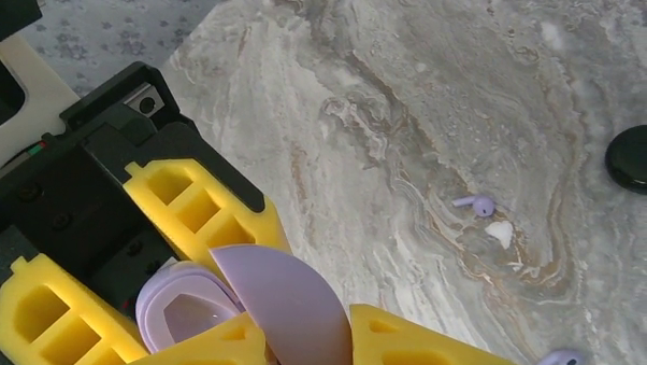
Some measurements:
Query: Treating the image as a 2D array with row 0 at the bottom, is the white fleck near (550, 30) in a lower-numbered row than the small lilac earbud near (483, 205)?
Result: No.
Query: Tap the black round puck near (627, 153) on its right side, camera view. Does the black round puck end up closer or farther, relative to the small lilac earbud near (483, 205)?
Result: Closer.
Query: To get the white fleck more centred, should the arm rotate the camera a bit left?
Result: No.
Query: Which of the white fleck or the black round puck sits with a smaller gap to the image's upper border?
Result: The white fleck.
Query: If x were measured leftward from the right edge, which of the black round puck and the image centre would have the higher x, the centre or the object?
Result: The centre.
